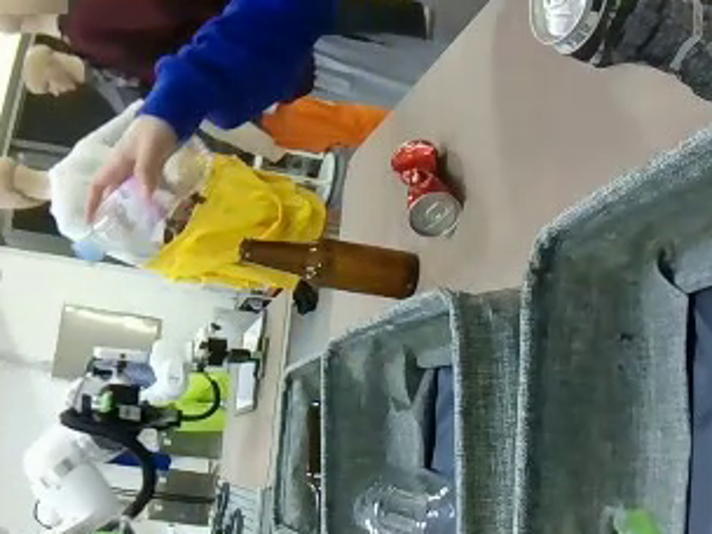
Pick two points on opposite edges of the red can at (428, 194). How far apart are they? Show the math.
Actual size: about 9.9 cm
Edges: (413, 142), (441, 234)
Size in the image = sqrt((441 - 413)^2 + (234 - 142)^2) = 96 px
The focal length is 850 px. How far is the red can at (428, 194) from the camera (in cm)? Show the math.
Distance from the camera = focal length * actual size / size in the image = 850 * 9.9 / 96 = 87.7 cm
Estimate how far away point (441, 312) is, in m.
0.60
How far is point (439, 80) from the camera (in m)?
0.93
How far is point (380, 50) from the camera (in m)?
2.43
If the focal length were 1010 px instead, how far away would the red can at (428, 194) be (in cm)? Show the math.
Distance from the camera = focal length * actual size / size in the image = 1010 * 9.9 / 96 = 104.2 cm
